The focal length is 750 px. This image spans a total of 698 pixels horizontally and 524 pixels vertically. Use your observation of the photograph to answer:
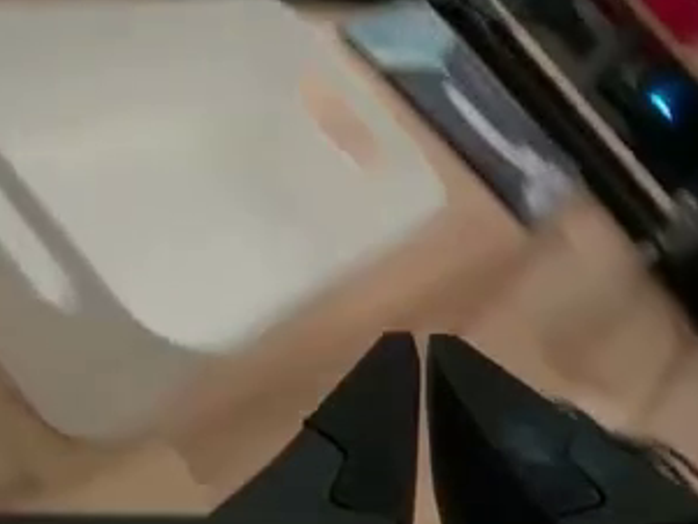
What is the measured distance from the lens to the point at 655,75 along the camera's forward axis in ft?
10.17

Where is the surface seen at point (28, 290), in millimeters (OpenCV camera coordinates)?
(-96, 9, 228)

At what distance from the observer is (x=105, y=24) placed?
294mm

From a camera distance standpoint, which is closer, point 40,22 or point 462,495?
point 462,495

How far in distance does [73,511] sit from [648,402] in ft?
1.35

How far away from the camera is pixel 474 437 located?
79 millimetres

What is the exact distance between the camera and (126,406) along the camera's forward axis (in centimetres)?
24.7

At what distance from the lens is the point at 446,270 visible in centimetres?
47.2

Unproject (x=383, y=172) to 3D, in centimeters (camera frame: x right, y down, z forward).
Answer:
(1.7, -4.4, 37.1)

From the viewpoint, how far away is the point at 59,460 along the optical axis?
259 mm

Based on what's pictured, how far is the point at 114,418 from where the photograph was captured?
25.5cm

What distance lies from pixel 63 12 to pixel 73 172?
0.08 m

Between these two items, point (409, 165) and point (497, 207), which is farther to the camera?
point (497, 207)

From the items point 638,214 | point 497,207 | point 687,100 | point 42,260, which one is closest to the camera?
point 42,260

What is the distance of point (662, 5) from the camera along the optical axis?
203.6 cm

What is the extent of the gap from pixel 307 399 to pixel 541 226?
12.76 inches

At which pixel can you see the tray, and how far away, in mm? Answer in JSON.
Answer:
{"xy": [170, 186], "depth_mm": 359}

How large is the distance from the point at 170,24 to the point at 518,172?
1.200 feet
